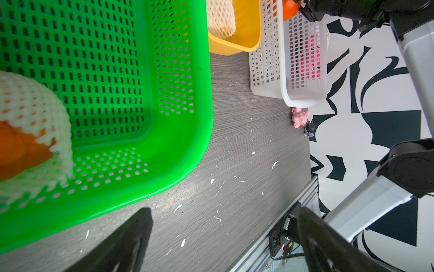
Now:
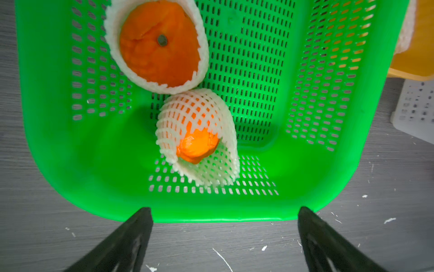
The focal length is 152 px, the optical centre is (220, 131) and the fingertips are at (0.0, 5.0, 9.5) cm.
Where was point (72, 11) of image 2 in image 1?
out of view
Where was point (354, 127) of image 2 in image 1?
[199, 84]
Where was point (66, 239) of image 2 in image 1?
out of view
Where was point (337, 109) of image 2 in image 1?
[186, 74]
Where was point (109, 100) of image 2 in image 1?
out of view
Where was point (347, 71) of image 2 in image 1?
[183, 38]
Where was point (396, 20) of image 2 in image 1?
out of view
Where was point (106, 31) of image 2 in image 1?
out of view
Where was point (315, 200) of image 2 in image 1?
[186, 161]
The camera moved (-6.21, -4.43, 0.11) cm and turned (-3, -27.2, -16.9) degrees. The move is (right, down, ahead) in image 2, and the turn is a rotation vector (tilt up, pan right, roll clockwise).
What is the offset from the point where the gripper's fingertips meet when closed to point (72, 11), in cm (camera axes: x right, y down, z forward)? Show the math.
Match in image 1: out of view, so can't triangulate
Estimated depth ≈ 9.8 cm
Right of the camera ≈ -9.6 cm
Down from the camera ≈ -7.2 cm
From the fingertips = (right, down, depth) - fingertips = (-9.6, -7.2, 9.8) - (0.0, 5.0, 9.5) = (-9.6, -12.2, 0.3) cm
Between the fingers? no
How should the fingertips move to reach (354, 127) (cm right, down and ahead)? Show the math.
Match in image 1: (199, 84)
Lens distortion: small
Corrected for the turn = (199, 84) rotated by (3, 27.2, 16.9) degrees = (290, 78)
Disparity in x = 290 - 354 = -64 px
Pixels from centre = 290 - 220 = 70 px
Depth = (focal length * move right - pixels from centre * move ahead) / disparity = (152 * (-6.21) - 70 * 0.11) / (-64) = (-943.92 - 7.7) / (-64) = -951.62 / (-64) = 14.9 cm
Right of the camera = (x - centre x) * depth / focal length = (354 - 220) * 14.9 / 152 = 13.1 cm
Down from the camera = (y - centre y) * depth / focal length = (127 - 131) * 14.9 / 152 = -0.4 cm
From the fingertips = (right, down, depth) - fingertips = (13.1, -0.4, 14.9) - (0.0, 5.0, 9.5) = (13.1, -5.4, 5.4) cm
Between the fingers? no
